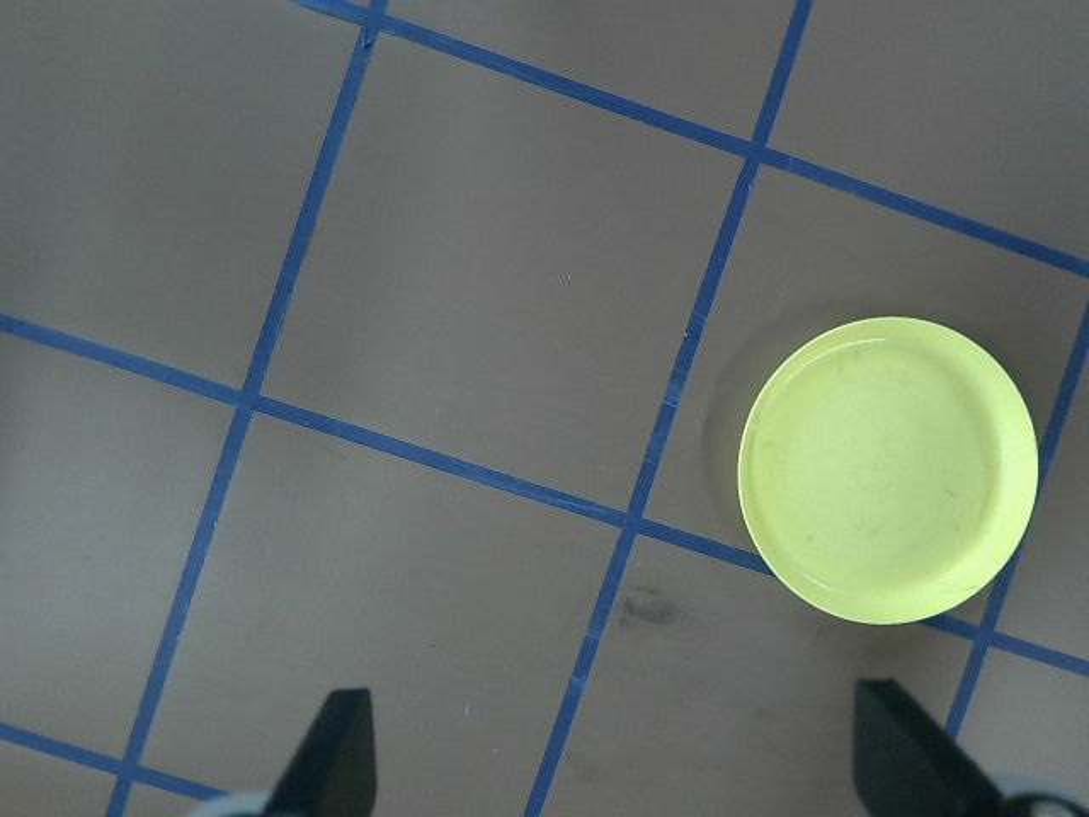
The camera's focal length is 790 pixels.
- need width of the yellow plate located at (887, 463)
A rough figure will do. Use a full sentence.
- Measured across, the yellow plate located at (887, 463) comes to 18 centimeters.
